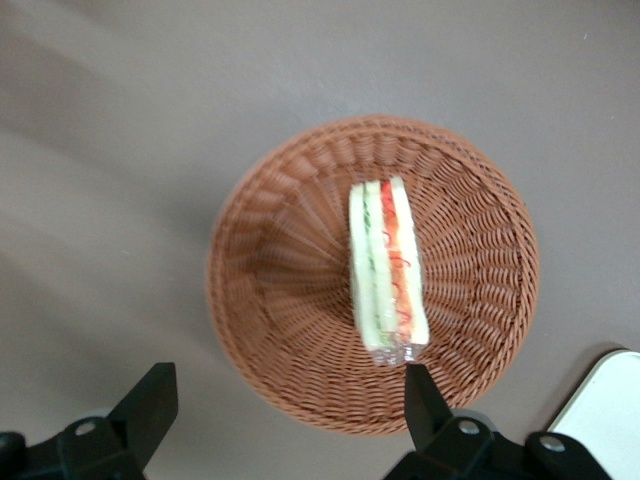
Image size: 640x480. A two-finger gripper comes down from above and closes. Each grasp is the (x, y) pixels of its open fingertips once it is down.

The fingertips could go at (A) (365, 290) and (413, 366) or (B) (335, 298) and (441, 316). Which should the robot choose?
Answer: B

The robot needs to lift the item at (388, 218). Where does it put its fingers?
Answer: [[338, 285], [435, 291]]

